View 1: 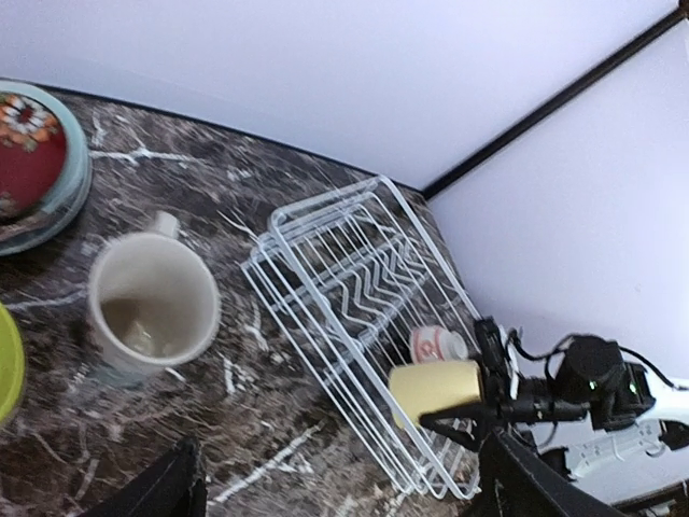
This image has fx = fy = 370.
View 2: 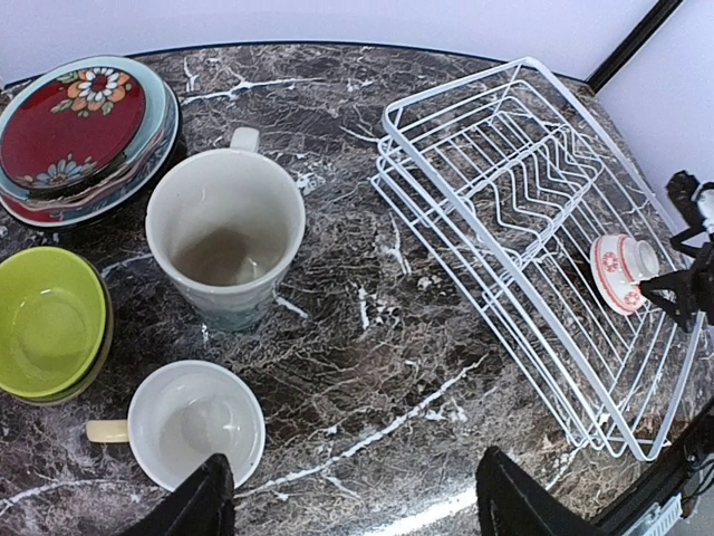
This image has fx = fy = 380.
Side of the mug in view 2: left.
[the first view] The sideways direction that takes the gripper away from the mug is right.
